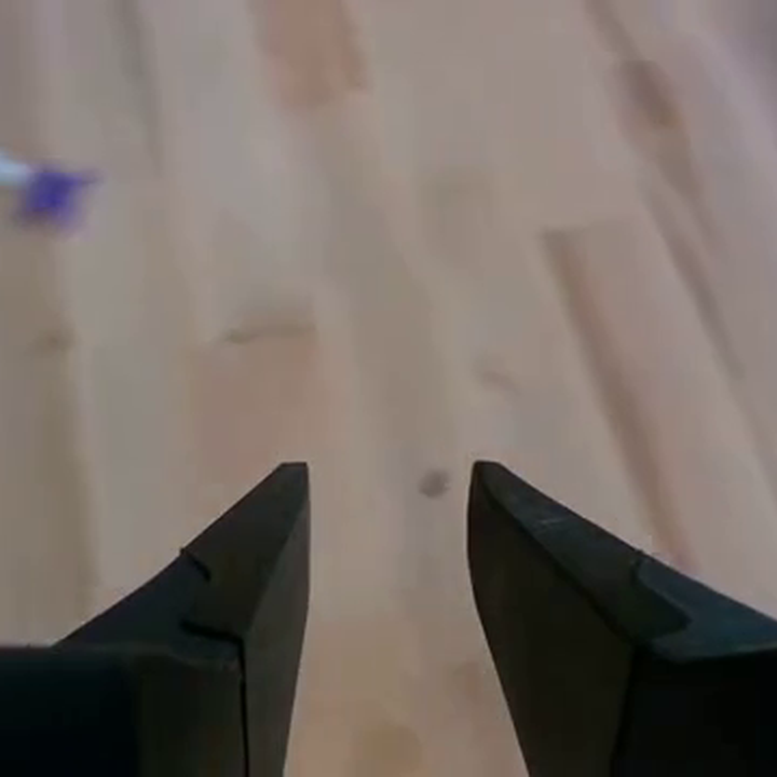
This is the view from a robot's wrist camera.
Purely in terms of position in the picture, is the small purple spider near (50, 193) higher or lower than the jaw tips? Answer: higher
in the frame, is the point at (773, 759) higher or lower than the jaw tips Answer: lower
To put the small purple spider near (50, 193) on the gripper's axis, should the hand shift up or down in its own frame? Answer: up
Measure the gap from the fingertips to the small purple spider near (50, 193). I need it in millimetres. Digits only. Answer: 231
